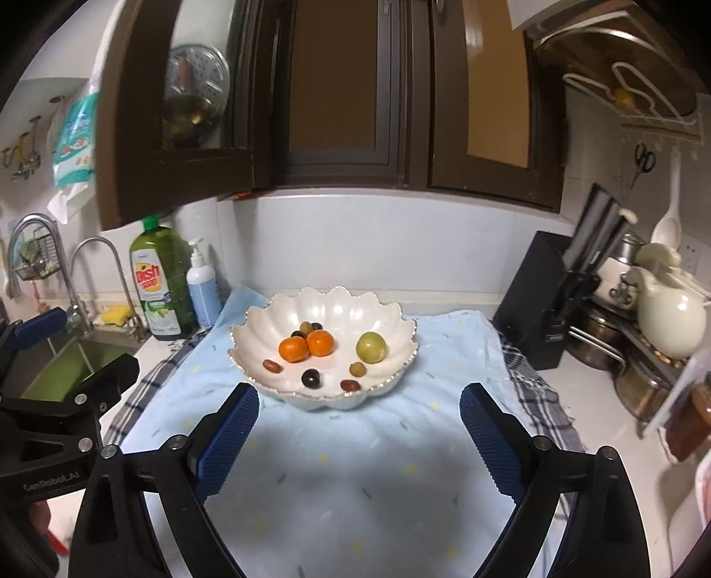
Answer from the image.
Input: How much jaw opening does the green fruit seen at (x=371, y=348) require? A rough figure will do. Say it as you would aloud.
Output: Five centimetres.
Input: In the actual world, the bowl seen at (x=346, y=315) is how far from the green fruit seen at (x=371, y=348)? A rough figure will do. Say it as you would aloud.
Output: Twelve centimetres.
